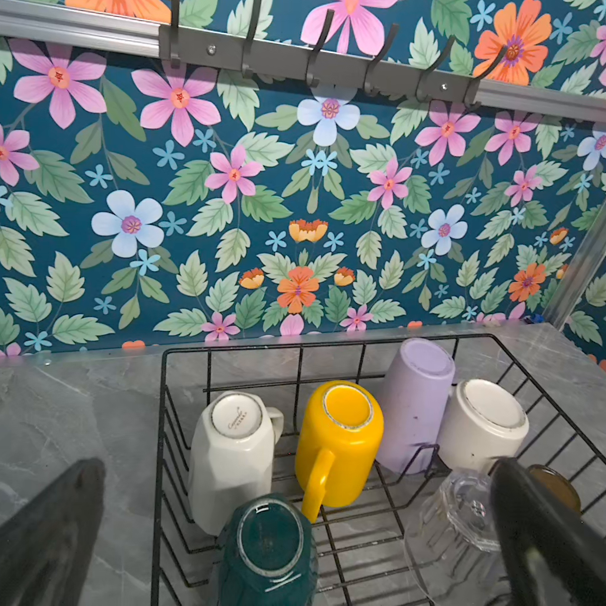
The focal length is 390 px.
Leave the rightmost of the two items and take the other. Which one gets taken, the yellow mug at (342, 430) or the white mug at (240, 428)?
=> the white mug
Sorting by position in the frame with the highest in the image listed first, which of the white mug at (240, 428) or the dark green mug at (267, 568) comes first?
=> the white mug
From the camera's view, which of right or left makes the statement 'the white mug at (240, 428) lies to the ___ of the yellow mug at (342, 430)' untrue?
=> right
